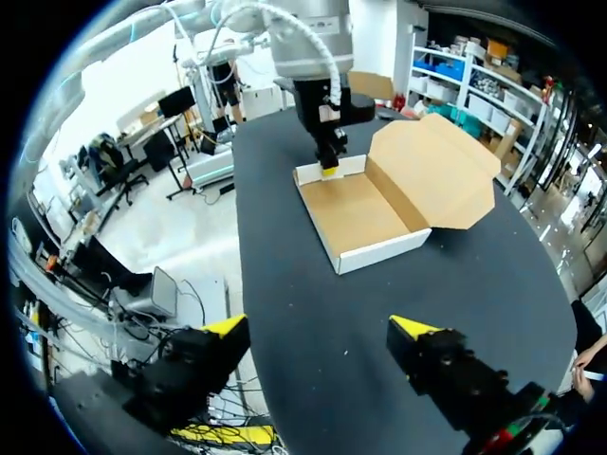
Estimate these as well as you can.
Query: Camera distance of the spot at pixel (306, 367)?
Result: 7.4in
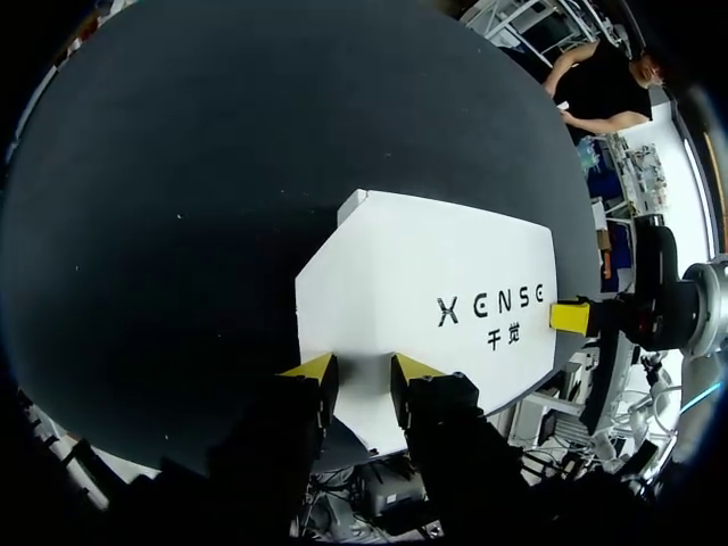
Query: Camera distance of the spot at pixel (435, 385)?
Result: 3.2in
